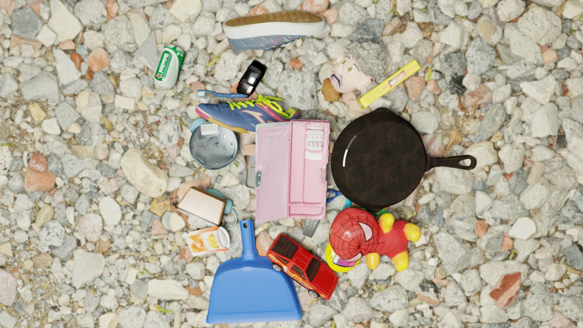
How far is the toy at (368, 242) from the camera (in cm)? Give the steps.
Opposite edges: (328, 235), (421, 235)
Actual size ≈ 21.7 cm
Size in pixels = 421 - 328 = 93 px
Focal length ≈ 420 px
Depth = focal length × actual size / size in pixels = 420 × 21.7 / 93 = 98.0 cm
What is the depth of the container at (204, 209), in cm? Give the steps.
Opposite edges: (182, 197), (223, 214)
Actual size ≈ 10.6 cm
Size in pixels = √((223 - 182)² + (214 - 197)²) = 44 px
Depth = focal length × actual size / size in pixels = 420 × 10.6 / 44 = 101.2 cm
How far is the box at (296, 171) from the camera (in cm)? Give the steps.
Opposite edges: (292, 120), (292, 218)
Actual size ≈ 22.1 cm
Size in pixels = 218 - 120 = 98 px
Depth = focal length × actual size / size in pixels = 420 × 22.1 / 98 = 94.7 cm
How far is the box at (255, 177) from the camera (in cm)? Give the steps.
Opposite edges: (245, 166), (330, 165)
Actual size ≈ 20.0 cm
Size in pixels = √((330 - 245)² + (166 - 165)²) = 85 px
Depth = focal length × actual size / size in pixels = 420 × 20.0 / 85 = 98.8 cm
